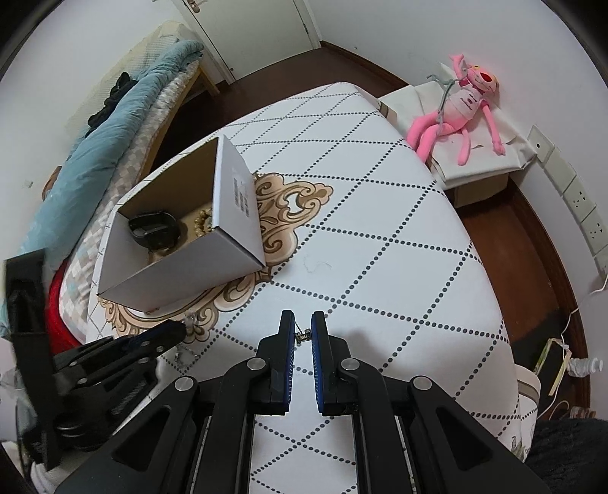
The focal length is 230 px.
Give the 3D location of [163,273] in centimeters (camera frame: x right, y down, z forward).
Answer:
(-11.5, 1.2, 16.9)

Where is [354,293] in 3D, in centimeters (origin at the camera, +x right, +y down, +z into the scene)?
(3.9, 2.6, 16.9)

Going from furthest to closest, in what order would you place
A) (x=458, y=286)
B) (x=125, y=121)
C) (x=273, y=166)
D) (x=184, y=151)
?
(x=125, y=121) > (x=184, y=151) > (x=273, y=166) > (x=458, y=286)

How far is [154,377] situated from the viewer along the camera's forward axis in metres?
0.12

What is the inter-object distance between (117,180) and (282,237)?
609 millimetres

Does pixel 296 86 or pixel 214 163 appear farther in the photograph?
pixel 296 86

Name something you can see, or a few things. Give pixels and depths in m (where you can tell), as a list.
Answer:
- pink plush toy (456, 110): 0.443 m
- teal blanket (114, 129)
- chain (190, 323)
- table (380, 235): 0.180 m

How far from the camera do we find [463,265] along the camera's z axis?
0.481 feet

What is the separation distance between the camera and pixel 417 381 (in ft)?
0.21

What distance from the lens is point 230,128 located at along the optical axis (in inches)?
13.19

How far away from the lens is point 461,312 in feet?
0.44

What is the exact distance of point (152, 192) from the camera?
0.23m

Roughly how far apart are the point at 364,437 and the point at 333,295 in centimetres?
13.0

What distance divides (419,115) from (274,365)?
74.8 centimetres

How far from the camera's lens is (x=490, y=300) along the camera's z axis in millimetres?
130

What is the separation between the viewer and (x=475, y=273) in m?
0.14

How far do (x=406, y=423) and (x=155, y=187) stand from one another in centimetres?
29.4

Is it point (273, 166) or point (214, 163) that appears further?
point (273, 166)
